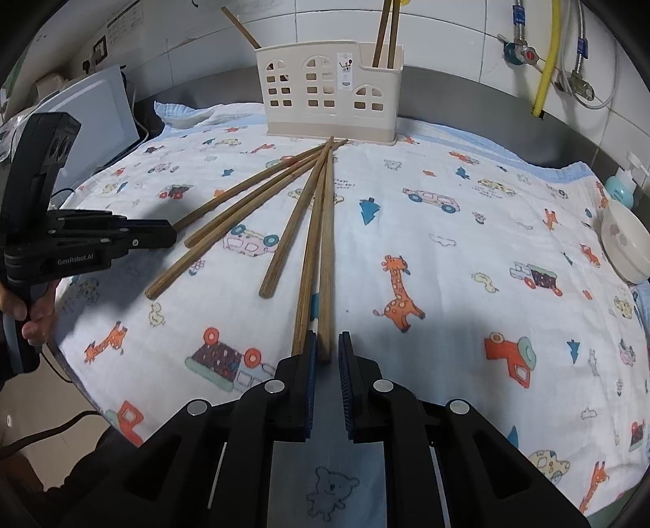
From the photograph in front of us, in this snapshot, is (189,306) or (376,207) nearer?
(189,306)

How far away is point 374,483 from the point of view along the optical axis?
8.1 cm

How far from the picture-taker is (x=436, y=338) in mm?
126

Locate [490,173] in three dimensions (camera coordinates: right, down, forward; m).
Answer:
(0.220, -0.136, 0.256)

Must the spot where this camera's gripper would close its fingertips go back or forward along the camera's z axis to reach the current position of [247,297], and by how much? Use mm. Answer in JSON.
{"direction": "forward", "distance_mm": 19}

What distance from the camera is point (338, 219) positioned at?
189 millimetres

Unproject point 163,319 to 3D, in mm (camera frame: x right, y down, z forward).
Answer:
(-105, 29, 138)

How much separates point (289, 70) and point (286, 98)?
0.142 ft

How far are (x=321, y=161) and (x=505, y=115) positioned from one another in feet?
1.179

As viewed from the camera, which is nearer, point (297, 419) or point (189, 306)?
point (297, 419)

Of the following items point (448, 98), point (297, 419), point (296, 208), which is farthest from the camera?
point (448, 98)

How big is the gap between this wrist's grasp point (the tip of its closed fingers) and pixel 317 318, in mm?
16

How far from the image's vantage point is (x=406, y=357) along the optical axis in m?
0.121

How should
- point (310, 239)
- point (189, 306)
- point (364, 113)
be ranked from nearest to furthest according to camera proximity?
1. point (189, 306)
2. point (310, 239)
3. point (364, 113)

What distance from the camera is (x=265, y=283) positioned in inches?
5.96

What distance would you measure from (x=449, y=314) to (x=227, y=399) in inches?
5.21

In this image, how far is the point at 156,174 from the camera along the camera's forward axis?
28.3 cm

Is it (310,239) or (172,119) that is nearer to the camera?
(310,239)

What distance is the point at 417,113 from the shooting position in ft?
1.129

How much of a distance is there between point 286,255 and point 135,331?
12.1 cm

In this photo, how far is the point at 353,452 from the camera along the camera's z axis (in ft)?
0.303

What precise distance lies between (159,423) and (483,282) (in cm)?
21.9

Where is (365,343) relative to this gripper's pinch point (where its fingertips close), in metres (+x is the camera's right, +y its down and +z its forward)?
(0.021, -0.001, -0.002)

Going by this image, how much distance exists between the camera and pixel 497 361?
0.369 ft

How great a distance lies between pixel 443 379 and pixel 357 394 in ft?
0.196

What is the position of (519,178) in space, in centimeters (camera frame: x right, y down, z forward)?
(28.2, -14.2, 25.8)

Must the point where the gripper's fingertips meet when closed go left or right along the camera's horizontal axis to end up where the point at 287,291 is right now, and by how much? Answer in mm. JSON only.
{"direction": "left", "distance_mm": 24}
